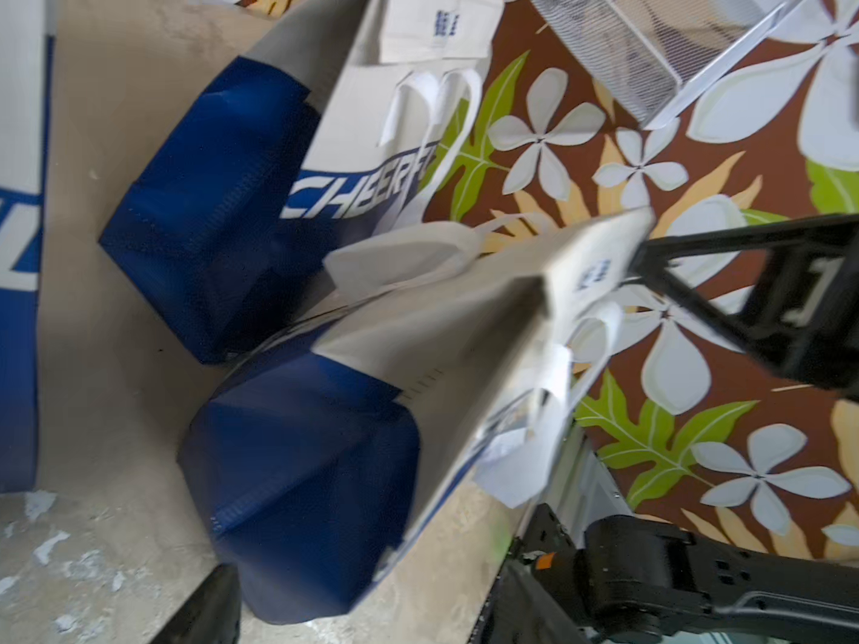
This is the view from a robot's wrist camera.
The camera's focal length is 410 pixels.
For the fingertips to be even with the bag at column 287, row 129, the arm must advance 19 centimetres.
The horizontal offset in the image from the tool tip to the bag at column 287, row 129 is 5 centimetres left.
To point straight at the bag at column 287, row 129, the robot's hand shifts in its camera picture up.
